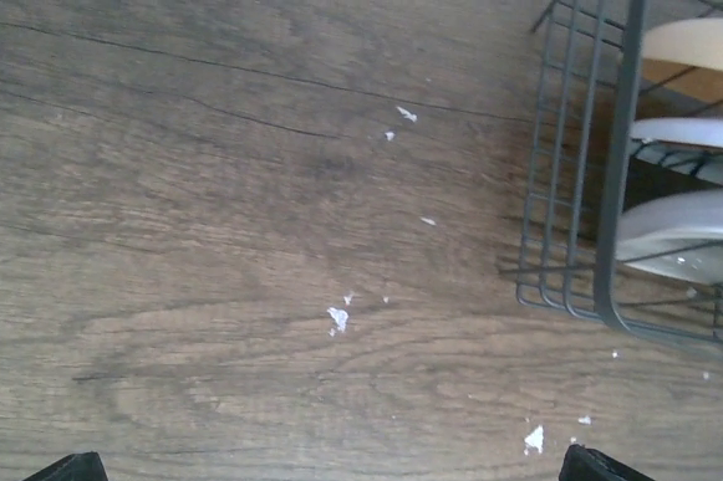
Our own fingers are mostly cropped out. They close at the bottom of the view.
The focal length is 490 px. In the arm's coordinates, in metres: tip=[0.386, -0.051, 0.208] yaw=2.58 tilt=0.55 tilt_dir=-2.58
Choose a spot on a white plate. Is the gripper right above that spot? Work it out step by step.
White plate: pixel (682, 220)
Spot straight below the gripper: (248, 380)
Offset right in the image ≈ 0.202 m
Offset up in the image ≈ 0.080 m
Image right, in the arm's axes = (cos(yaw), sin(yaw)) = (cos(2.58), sin(2.58)) = (-0.846, 0.533)
Image up, in the arm's axes = (-sin(yaw), cos(yaw)) = (-0.533, -0.846)
Move = offset right × image right + offset up × image up = 0.202 × (-0.846, 0.533) + 0.080 × (-0.533, -0.846) = (-0.214, 0.040) m
Target = tip + move = (0.386, -0.051) + (-0.214, 0.040) = (0.172, -0.011) m
Length of the move = √((-0.214)² + 0.040²) = 0.218 m
Lined up (within 0.02 m)? 0.218 ≥ 0.02, so no
